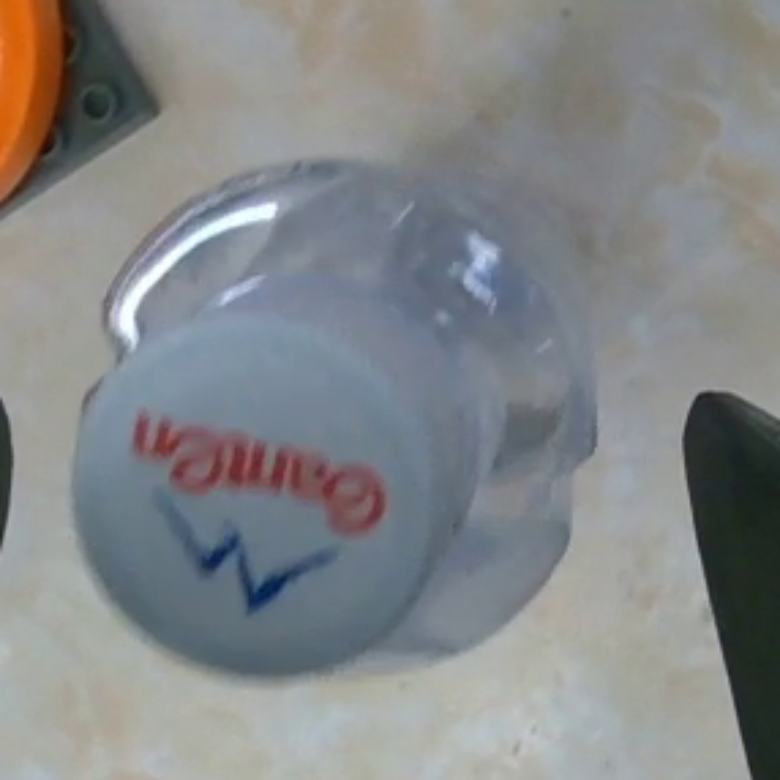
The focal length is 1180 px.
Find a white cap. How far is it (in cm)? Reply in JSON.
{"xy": [268, 511], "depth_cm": 9.4}
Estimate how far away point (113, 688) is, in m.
0.304
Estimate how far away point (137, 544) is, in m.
0.096
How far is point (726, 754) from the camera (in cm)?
27.7
